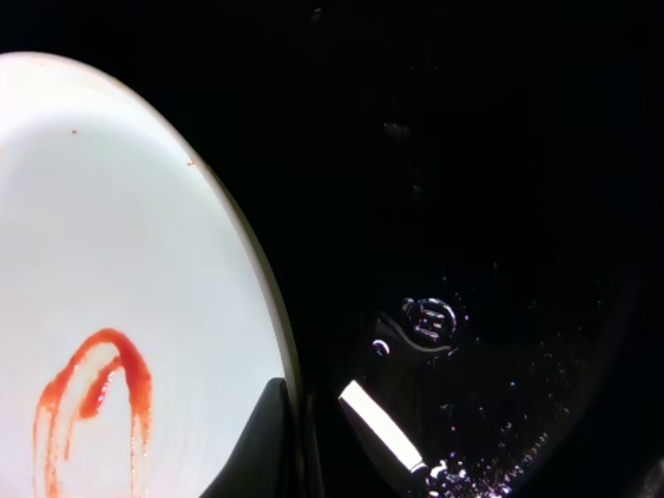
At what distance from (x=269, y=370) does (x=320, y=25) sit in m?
0.092

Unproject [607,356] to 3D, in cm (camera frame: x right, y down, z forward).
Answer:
(6.5, 2.6, 11.4)

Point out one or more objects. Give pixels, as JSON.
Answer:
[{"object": "plate", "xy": [54, 277]}]

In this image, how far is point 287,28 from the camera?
0.124 meters

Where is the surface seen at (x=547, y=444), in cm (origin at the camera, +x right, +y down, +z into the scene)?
(5.5, 5.0, 12.1)

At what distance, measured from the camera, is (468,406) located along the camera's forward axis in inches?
4.91

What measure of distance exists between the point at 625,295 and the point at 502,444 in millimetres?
49

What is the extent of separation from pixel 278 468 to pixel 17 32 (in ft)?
0.569

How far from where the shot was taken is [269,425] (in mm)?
70

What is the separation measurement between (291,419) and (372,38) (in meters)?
0.095

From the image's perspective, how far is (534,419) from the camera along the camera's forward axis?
0.395 ft

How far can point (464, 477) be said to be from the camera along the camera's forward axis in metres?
0.127

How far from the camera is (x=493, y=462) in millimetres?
125

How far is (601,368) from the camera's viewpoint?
0.115m

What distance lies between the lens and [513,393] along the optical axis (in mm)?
121
